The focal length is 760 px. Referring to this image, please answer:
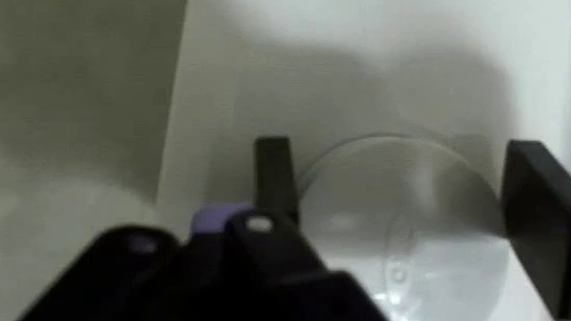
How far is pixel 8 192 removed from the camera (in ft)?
1.205

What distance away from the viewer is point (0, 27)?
0.358 metres

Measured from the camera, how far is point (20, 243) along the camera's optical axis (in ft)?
1.215

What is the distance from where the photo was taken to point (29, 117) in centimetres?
36.4

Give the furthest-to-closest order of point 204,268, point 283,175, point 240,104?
point 240,104 → point 283,175 → point 204,268

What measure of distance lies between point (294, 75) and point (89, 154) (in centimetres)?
21.9

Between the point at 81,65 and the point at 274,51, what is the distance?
216 millimetres

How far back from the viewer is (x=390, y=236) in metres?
0.175

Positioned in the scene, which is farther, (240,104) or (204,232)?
(240,104)

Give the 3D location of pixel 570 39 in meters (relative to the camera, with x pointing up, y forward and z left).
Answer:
(0.029, 0.181, -0.068)

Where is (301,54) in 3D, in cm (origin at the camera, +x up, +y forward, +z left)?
(2.4, 17.1, -0.3)

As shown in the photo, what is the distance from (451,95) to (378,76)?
0.018 meters

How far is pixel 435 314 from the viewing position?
0.178m

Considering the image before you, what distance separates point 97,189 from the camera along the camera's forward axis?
1.213 ft

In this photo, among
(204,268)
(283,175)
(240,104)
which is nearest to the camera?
(204,268)

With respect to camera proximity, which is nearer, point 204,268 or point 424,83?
point 204,268

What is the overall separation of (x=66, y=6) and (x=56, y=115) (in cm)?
5.3

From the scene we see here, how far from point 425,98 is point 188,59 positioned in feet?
0.182

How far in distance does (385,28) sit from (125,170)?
0.223 meters

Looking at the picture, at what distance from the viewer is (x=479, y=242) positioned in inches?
7.02

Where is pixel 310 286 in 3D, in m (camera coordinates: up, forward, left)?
(-0.016, 0.102, -0.003)

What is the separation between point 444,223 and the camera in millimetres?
177

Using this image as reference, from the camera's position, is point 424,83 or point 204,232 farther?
point 424,83
